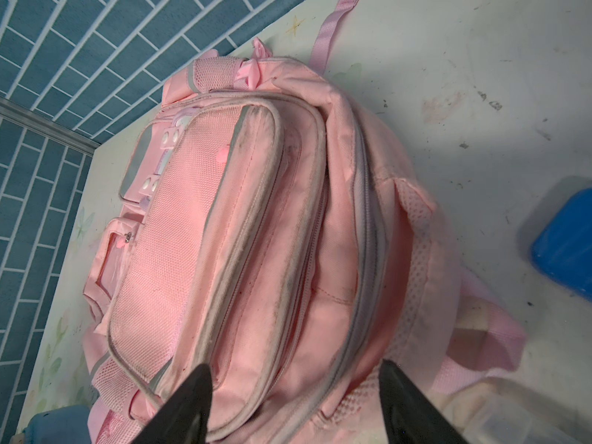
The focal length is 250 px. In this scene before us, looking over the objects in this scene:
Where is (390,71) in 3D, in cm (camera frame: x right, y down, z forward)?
(8.8, -13.1, 24.2)

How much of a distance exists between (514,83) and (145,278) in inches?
12.34

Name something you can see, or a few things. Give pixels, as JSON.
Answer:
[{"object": "flat blue box", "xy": [591, 257]}]

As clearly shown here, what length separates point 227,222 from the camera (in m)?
0.158

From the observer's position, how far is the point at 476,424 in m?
0.141

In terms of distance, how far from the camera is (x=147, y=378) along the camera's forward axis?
177 millimetres

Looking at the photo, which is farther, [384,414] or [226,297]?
[226,297]

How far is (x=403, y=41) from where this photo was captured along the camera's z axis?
0.243 meters

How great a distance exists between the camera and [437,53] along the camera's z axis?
0.222m

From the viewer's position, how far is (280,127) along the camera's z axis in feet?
0.509

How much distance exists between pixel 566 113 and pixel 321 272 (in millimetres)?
182

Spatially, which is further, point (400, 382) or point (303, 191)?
point (303, 191)

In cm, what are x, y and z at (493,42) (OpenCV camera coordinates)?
(15.0, -12.8, 19.9)

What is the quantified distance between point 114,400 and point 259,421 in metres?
0.216

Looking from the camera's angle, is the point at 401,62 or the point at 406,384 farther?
the point at 401,62

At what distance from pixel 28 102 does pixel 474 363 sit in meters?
0.924

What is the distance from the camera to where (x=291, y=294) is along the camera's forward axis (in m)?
0.129

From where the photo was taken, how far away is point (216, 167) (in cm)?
19.1
